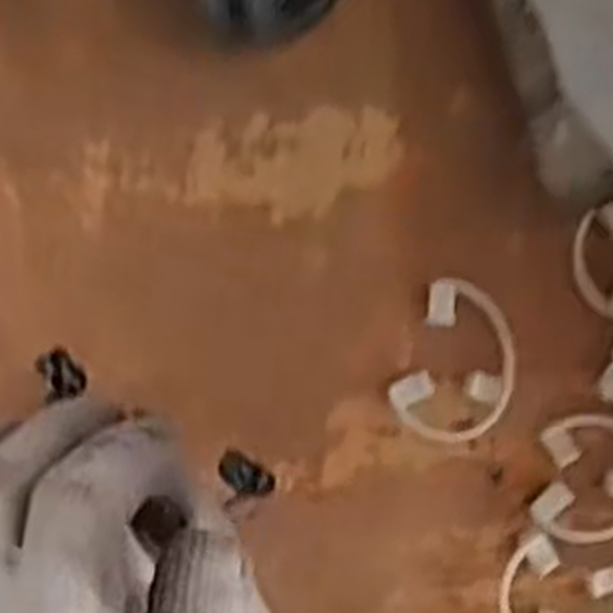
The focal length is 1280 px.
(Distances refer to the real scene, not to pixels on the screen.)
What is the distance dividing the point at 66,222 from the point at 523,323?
15.3cm

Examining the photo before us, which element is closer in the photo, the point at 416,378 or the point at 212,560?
the point at 212,560

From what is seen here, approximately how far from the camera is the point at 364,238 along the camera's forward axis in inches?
16.49

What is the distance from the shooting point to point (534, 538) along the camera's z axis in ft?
1.414

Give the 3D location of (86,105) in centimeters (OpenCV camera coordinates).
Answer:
(-6.8, -6.2, 40.0)

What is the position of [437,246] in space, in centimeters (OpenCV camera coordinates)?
(4.3, -2.0, 42.3)

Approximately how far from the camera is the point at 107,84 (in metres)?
0.400

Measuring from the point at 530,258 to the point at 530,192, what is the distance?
0.071 ft

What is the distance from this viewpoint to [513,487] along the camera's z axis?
434mm

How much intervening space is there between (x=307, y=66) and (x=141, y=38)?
0.174 ft

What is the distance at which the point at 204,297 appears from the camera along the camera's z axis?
41.5 cm

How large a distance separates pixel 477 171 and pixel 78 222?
0.130 m

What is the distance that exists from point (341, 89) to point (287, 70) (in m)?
0.018

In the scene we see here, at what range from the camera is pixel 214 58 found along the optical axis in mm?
401

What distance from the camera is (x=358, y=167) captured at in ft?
1.363

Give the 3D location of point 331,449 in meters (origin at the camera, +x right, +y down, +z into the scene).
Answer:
(0.008, 0.048, 0.426)

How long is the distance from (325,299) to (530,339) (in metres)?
0.071

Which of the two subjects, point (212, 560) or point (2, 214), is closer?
point (212, 560)

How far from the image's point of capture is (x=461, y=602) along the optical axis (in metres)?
0.438

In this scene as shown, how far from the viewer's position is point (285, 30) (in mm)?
396

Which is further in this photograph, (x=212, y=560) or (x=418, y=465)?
(x=418, y=465)
